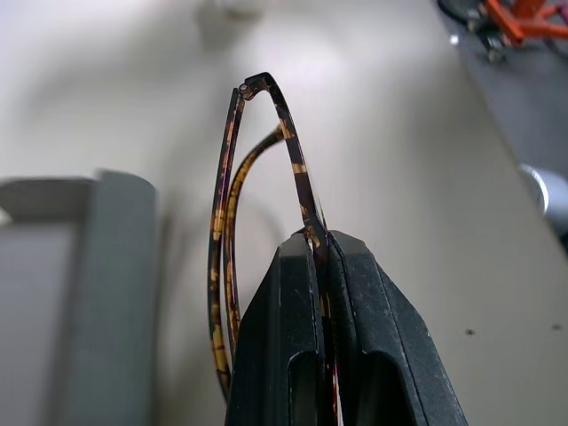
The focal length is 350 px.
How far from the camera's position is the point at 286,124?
4.47 inches

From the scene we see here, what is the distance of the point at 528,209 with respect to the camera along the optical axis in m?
0.17

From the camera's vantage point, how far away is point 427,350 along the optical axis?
6.0cm

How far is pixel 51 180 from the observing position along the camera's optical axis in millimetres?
140

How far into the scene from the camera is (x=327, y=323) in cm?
7.2

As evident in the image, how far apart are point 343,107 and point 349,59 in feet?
0.15

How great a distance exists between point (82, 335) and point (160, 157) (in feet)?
0.30

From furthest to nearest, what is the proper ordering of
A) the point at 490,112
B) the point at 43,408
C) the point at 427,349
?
the point at 490,112
the point at 43,408
the point at 427,349

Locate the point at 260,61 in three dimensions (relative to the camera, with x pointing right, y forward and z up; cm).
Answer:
(-1.5, 21.4, 9.4)

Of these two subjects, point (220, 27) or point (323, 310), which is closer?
point (323, 310)

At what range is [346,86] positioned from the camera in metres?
0.21

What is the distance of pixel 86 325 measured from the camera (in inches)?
4.23

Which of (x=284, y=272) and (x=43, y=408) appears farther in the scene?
(x=43, y=408)

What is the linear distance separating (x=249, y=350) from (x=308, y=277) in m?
0.02

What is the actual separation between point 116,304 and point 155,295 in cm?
2.2

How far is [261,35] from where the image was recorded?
0.749ft

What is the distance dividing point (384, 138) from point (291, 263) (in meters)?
0.13

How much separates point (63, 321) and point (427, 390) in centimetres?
13.0

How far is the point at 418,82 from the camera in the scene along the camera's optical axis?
0.21m

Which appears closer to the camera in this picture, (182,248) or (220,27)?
(182,248)

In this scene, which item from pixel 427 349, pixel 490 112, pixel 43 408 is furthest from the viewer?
pixel 490 112

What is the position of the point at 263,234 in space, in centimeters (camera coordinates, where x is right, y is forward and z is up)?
(-0.9, 14.9, -0.9)

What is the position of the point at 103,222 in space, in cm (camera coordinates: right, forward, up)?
(-6.5, 12.4, -0.3)
